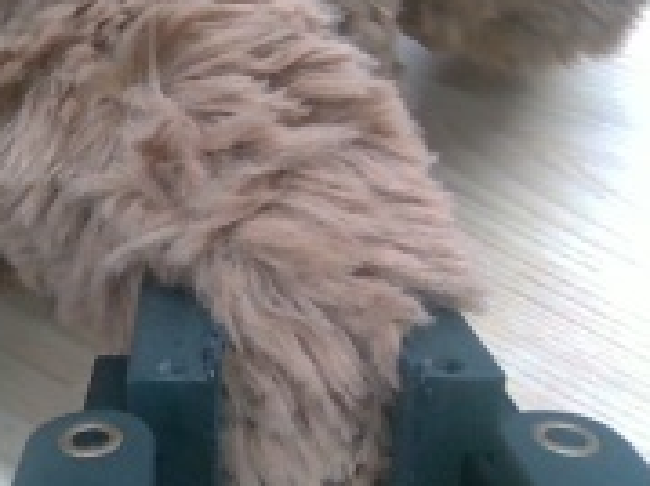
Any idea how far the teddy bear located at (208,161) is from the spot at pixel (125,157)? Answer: 1.0cm
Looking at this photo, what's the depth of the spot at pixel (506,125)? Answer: 21.9cm
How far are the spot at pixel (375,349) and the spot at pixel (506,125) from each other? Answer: 14.8cm
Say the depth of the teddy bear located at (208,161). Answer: 8.9cm
